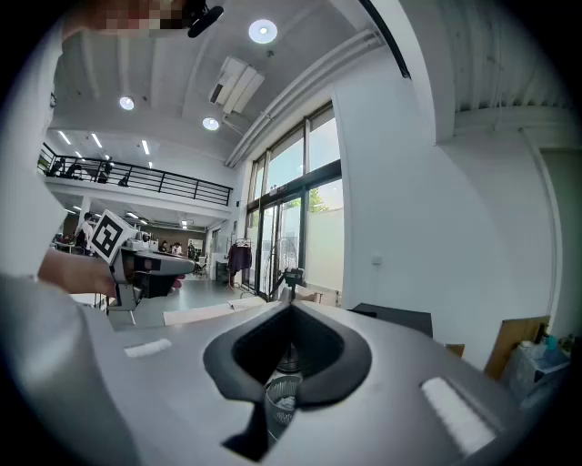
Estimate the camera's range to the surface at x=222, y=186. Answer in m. 4.8 meters.
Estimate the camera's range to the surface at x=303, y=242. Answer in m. 2.5 meters.
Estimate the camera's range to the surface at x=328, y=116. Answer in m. 2.4 meters.
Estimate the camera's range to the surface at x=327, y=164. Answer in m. 2.2 meters.
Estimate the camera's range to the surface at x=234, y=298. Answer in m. 3.0 meters.
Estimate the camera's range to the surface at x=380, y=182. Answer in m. 1.3 meters.
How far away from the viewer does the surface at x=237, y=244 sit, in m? 3.6 meters.
